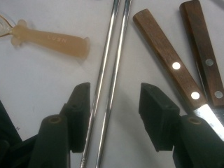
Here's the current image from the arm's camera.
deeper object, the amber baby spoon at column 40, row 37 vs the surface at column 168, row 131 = the amber baby spoon at column 40, row 37
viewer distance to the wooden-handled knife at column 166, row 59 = 131 mm
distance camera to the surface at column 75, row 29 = 152 mm
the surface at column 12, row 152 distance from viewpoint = 56 mm
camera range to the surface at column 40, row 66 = 145 mm
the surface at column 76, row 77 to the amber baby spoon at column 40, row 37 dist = 50 mm
